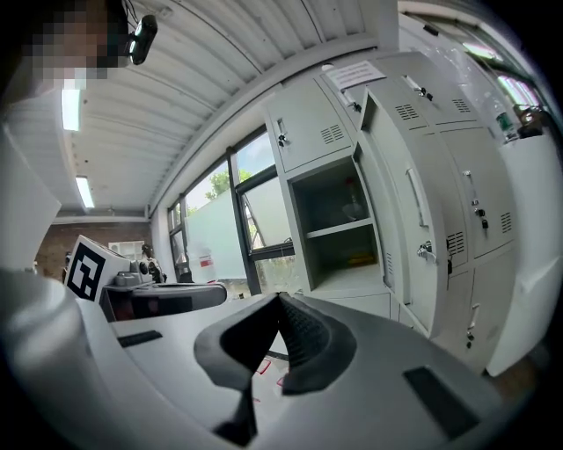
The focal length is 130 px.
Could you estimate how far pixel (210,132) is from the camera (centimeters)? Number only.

139.5

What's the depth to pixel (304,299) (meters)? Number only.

0.099

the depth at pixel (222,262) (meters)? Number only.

1.824

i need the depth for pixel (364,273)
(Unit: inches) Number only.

18.0

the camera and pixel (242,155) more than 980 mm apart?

yes

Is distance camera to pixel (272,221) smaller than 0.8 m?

no

